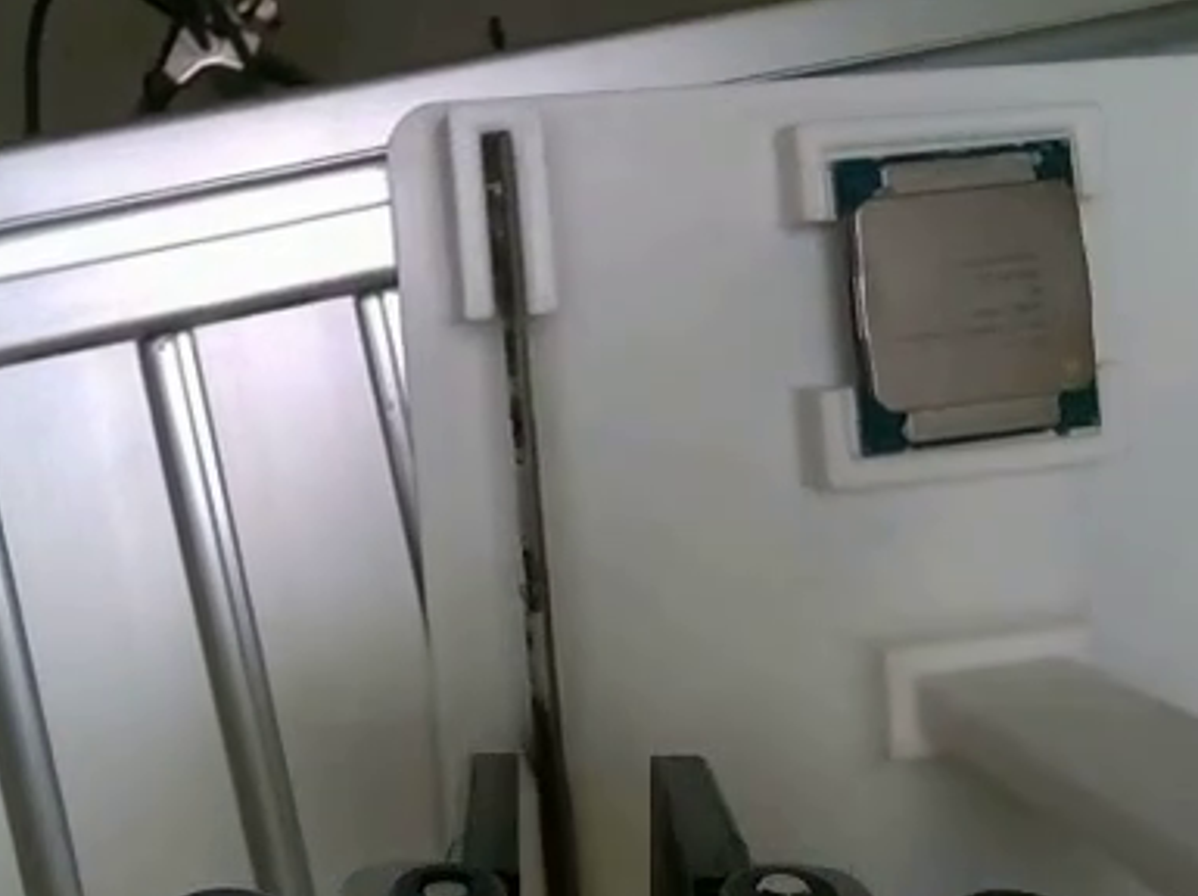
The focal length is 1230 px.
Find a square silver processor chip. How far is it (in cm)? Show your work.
Location: (975, 322)
Endpoints: (958, 156), (984, 434)
Size in the image = sqrt((984 - 958)^2 + (434 - 156)^2) = 279 px
True size: about 4.9 cm
Distance from the camera = focal length * true size / size in the image = 1230 * 4.9 / 279 = 21.6 cm
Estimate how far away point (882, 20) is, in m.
0.234
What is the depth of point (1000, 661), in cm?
22.1
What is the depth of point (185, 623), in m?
0.221
